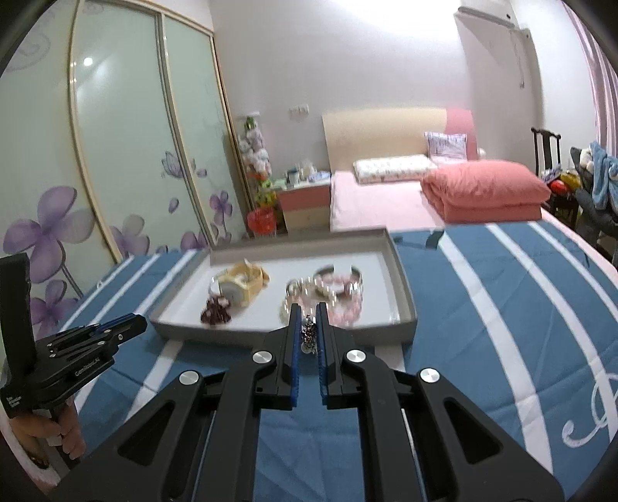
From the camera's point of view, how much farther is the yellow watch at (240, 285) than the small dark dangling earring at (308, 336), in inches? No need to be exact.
About 7 inches.
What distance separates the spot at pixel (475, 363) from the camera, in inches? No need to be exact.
About 6 inches.
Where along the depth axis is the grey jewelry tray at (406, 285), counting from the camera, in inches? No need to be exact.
About 9 inches.
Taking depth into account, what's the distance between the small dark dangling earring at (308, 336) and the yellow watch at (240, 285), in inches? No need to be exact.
About 8 inches.
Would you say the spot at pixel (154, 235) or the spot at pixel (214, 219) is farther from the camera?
The spot at pixel (214, 219).
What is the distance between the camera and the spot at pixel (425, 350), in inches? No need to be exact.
About 8 inches.
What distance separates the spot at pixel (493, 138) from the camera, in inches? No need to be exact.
About 64 inches.
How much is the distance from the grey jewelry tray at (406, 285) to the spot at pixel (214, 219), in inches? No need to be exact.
About 67 inches.
